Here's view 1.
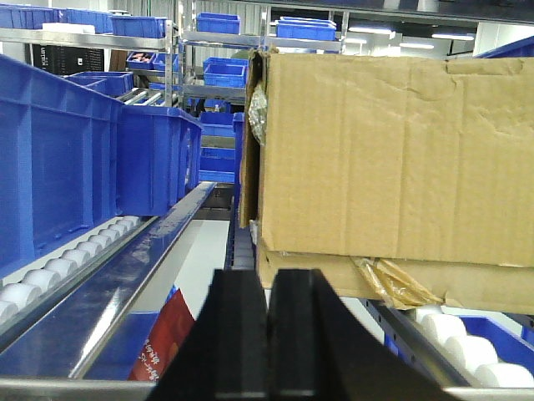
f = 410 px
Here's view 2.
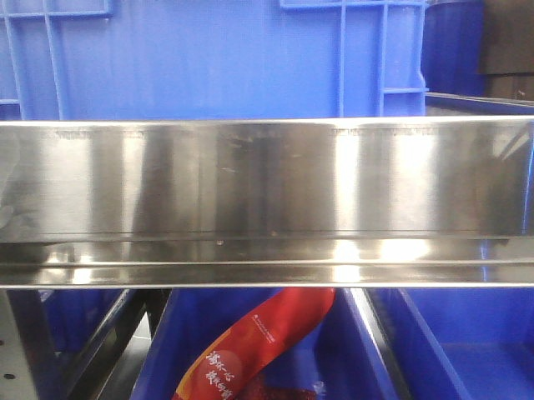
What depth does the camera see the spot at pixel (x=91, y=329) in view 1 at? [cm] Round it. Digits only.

21

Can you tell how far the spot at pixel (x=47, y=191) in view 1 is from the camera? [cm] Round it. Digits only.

38

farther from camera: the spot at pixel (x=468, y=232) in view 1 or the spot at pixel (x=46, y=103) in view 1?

spot at pixel (x=46, y=103) in view 1

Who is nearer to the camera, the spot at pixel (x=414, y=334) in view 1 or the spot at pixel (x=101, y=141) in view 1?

spot at pixel (x=414, y=334) in view 1

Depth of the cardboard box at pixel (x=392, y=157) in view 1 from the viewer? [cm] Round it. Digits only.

31

